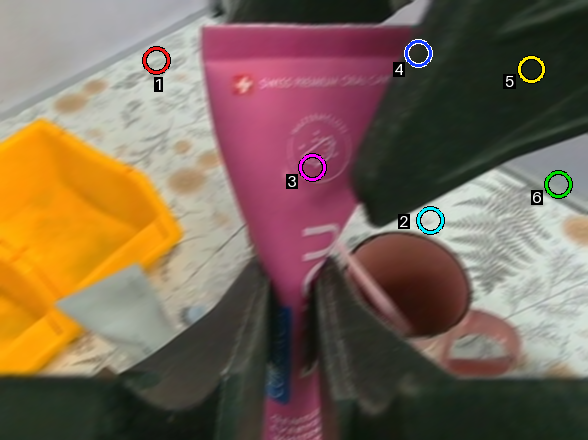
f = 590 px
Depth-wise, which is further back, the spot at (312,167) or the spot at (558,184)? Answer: The spot at (558,184)
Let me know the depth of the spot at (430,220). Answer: 60.0 cm
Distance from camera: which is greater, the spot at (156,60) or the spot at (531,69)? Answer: The spot at (156,60)
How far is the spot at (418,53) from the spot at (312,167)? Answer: 3.7 cm
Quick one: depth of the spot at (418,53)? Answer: 8.9 cm
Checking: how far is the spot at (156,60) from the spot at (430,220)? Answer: 42.3 cm
